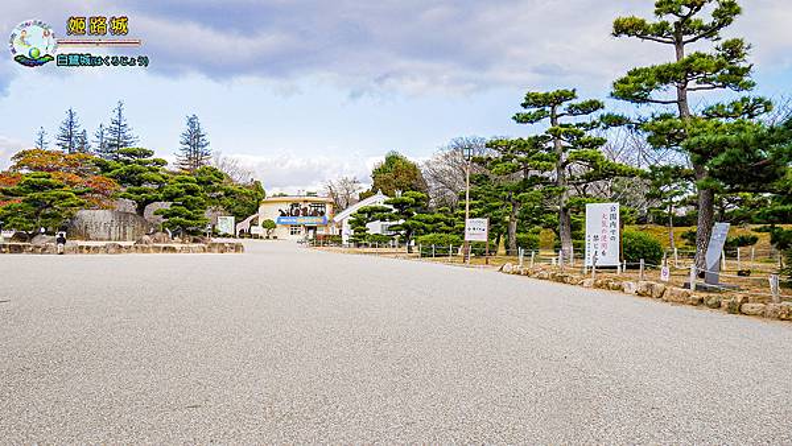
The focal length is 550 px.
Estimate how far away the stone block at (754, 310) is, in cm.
823.4
